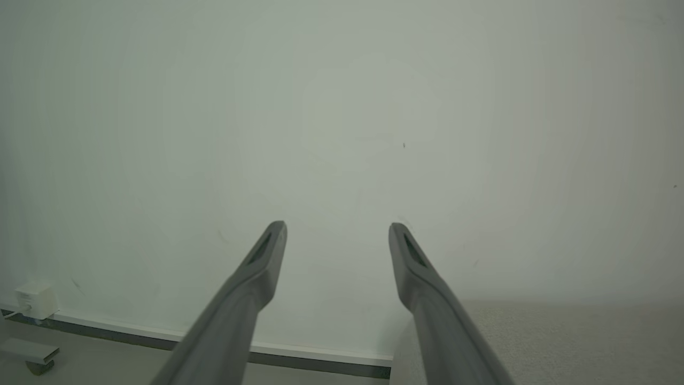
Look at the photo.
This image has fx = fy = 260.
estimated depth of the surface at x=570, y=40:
43.1 cm.
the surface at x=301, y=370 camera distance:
69.4 cm.
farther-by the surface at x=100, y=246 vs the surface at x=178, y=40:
15.6 cm.
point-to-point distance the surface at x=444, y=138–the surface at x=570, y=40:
26.7 cm.
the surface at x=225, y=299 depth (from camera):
7.3 cm.
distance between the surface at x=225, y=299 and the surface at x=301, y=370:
74.1 cm.
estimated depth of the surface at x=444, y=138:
50.4 cm.
